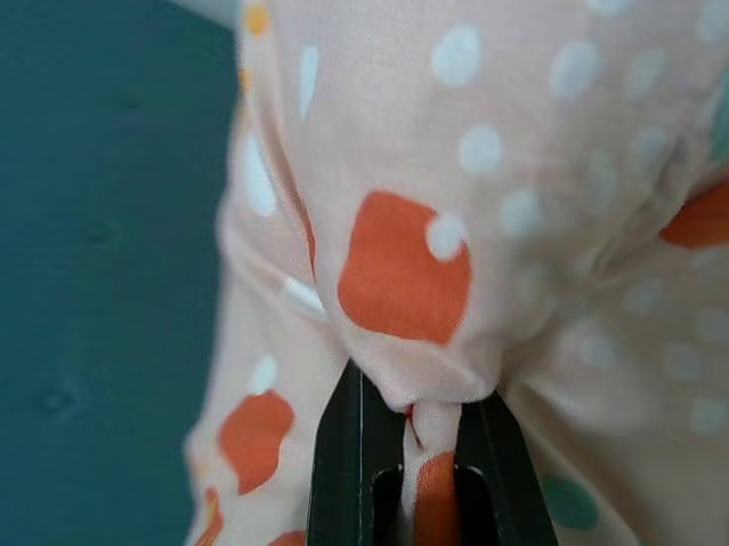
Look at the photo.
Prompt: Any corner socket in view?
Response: no

